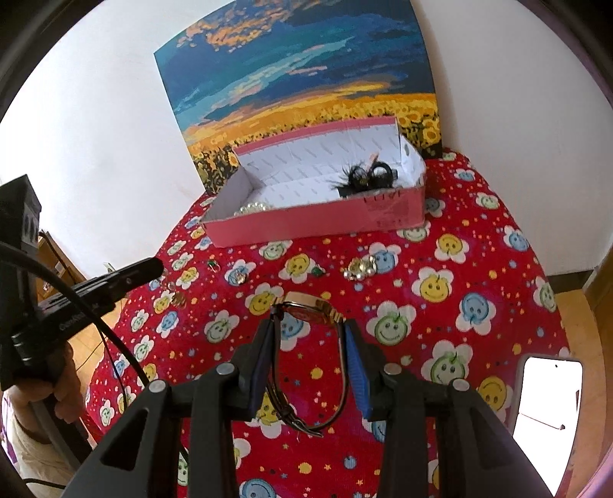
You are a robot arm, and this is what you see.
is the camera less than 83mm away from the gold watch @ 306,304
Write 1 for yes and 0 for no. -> 0
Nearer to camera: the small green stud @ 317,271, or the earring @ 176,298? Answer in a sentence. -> Of the small green stud @ 317,271 and the earring @ 176,298, the one in front from the camera's view is the small green stud.
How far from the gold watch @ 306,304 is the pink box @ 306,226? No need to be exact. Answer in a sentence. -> The real-world distance between the pink box @ 306,226 and the gold watch @ 306,304 is approximately 152mm.
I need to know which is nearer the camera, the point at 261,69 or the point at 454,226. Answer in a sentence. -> Between the point at 261,69 and the point at 454,226, the lens is nearest to the point at 454,226.
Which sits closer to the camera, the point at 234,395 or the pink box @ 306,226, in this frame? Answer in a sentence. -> Between the point at 234,395 and the pink box @ 306,226, the one more in the foreground is the point at 234,395.
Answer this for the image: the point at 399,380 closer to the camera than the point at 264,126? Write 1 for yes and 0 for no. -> 1
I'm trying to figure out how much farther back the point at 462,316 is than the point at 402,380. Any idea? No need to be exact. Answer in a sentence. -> Measured from the camera, the point at 462,316 sits behind the point at 402,380 by 88mm.
